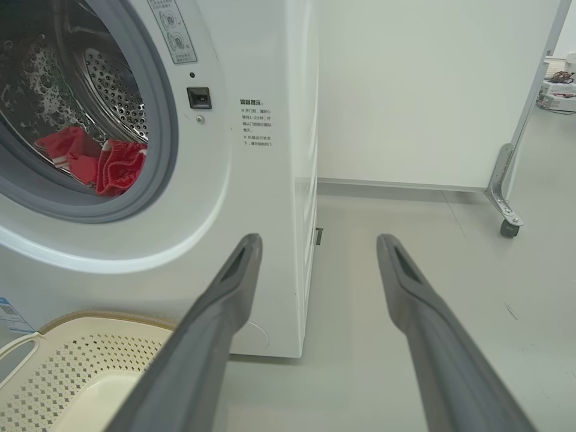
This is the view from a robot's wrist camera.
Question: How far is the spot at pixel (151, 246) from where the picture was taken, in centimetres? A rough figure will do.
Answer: around 43 centimetres

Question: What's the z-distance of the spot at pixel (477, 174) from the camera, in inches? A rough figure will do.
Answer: around 38 inches

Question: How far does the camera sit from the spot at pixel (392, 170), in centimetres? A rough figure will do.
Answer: around 100 centimetres

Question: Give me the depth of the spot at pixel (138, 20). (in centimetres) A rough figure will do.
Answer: around 29 centimetres

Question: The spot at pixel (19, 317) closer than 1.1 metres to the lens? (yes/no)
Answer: yes

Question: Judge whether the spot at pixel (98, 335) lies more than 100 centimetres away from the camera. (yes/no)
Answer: no

